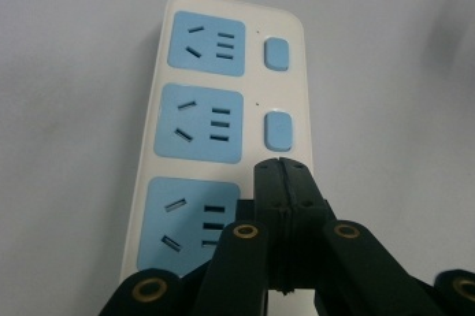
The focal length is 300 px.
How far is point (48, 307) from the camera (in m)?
0.11
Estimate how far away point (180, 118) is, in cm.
12.0
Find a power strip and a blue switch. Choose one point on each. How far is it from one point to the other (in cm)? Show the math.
Power strip: pixel (227, 119), depth ~ 12.4 cm
Blue switch: pixel (275, 44), depth ~ 14.3 cm
Difference in the image plane ~ 4.5 cm
Depth difference = 14.3 - 12.4 = 1.9 cm
Total distance = sqrt(difference in the image plane**2 + depth difference**2) = sqrt(4.5**2 + 1.9**2) = 4.9 cm
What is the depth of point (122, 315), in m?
0.05
